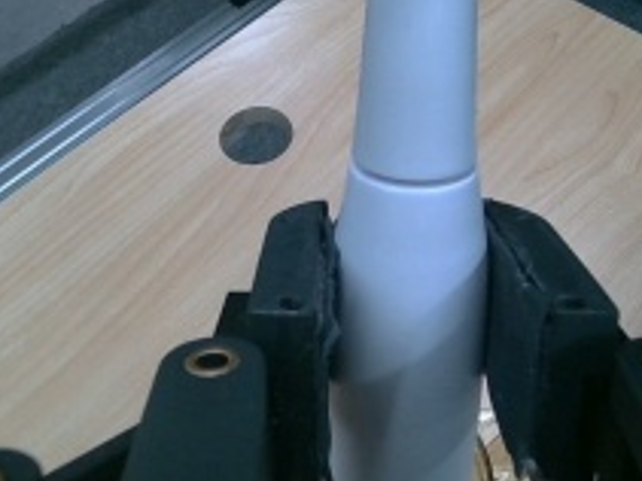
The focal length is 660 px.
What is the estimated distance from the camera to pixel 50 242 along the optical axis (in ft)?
1.36

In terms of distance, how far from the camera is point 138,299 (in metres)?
0.39

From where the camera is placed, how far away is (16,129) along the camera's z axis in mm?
1286

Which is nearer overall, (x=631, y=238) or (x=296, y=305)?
(x=296, y=305)

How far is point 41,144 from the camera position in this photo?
4.141 ft

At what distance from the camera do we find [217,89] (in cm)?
46.7

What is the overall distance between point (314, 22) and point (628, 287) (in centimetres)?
28.9

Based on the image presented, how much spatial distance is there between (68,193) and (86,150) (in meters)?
0.04

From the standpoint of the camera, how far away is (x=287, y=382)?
78mm

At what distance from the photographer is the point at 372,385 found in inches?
3.80

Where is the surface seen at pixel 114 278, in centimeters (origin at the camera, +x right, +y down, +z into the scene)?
(-12.3, 2.2, 39.6)

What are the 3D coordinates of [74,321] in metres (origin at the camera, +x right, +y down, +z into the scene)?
(-0.142, 0.046, 0.385)

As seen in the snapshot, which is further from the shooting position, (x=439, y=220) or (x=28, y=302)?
(x=28, y=302)

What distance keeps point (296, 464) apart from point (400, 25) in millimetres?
56

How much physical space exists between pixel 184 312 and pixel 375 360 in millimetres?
301

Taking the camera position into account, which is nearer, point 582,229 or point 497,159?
point 582,229

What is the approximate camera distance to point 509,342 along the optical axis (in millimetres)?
87

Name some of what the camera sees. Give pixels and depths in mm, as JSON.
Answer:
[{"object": "white toothbrush handle", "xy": [415, 232], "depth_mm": 88}, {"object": "wooden desk", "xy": [71, 296], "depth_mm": 393}]
